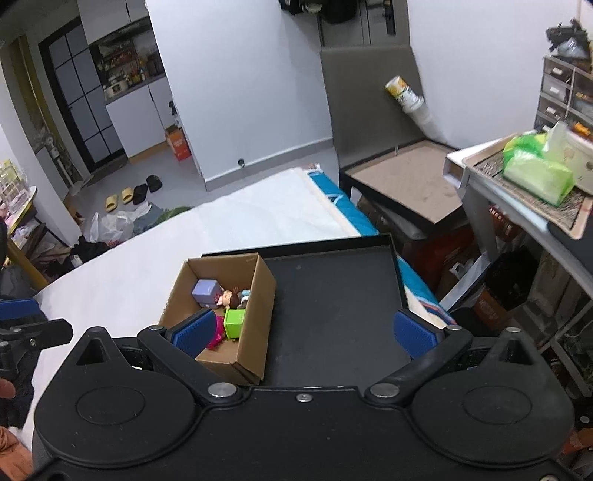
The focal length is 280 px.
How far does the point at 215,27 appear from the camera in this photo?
3.569 ft

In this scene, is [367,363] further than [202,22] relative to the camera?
No

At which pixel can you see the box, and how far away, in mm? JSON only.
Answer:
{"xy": [259, 307], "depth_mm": 417}

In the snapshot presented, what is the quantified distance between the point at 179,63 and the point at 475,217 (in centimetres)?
154.1

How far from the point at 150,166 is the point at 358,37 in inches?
83.08

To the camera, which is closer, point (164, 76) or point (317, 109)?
point (317, 109)

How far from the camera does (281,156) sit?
5.848 ft

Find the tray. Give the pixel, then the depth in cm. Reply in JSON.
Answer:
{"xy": [333, 303], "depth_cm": 48.3}

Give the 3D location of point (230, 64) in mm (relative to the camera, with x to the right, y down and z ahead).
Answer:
(-416, -1017, 1274)

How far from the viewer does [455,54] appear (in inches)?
24.98

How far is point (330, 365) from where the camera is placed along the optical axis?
0.403m

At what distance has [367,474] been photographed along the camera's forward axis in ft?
0.111

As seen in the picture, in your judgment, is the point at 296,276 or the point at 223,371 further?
the point at 296,276

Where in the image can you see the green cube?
[235,323]

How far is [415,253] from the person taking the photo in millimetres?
634

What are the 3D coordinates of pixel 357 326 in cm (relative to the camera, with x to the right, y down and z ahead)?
(8.7, 13.6, 44.5)

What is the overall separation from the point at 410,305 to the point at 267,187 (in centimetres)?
52.0

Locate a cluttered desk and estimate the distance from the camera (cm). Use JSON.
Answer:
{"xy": [488, 166], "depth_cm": 32.4}

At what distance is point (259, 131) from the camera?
5.318 feet

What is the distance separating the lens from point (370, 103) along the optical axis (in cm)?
82.5

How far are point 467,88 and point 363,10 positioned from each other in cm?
64.2
